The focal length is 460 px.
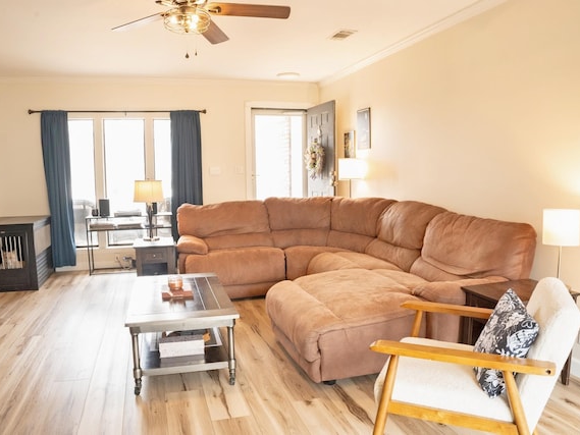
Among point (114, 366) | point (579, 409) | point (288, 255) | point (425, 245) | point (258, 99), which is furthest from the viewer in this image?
point (258, 99)

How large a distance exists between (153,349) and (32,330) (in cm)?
146

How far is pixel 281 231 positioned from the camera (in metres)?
5.22

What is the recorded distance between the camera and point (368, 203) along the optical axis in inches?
190

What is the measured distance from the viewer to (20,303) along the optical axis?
14.9 feet

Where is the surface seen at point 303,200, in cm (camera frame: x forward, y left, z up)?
(542, -16, 20)

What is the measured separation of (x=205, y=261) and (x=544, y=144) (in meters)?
3.00

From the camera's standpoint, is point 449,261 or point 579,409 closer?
point 579,409

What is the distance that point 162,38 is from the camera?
4.21 meters

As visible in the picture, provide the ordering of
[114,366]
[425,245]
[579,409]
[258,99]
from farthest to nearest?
1. [258,99]
2. [425,245]
3. [114,366]
4. [579,409]

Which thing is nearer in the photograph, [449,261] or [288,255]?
[449,261]

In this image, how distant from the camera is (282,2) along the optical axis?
3365mm

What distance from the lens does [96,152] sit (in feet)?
19.9

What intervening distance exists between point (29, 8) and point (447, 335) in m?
3.68

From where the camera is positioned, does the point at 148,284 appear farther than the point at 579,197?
Yes

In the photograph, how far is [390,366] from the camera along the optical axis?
1808 millimetres

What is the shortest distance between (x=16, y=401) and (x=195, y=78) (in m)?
4.63

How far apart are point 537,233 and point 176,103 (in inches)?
187

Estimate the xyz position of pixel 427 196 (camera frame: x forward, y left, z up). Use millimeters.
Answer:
(4336, -1286, 200)

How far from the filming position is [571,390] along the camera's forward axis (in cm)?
269

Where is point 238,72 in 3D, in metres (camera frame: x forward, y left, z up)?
(5.83, 0.66, 1.83)

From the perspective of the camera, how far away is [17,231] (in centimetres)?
496

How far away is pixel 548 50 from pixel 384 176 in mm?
2277
